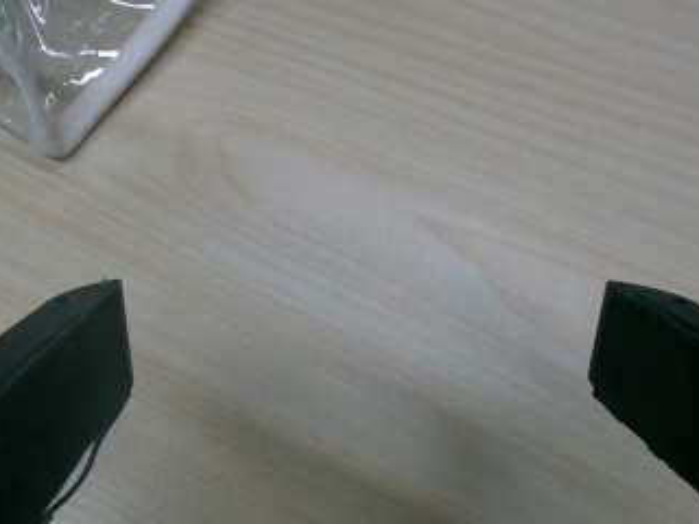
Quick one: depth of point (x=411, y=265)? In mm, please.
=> Depth: 139 mm.
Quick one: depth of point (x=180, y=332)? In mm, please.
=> Depth: 124 mm.
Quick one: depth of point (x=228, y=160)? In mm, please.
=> Depth: 147 mm.
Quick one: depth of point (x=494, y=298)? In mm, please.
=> Depth: 137 mm.
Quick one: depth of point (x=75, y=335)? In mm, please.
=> Depth: 65 mm.
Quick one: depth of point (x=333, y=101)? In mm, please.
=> Depth: 162 mm.
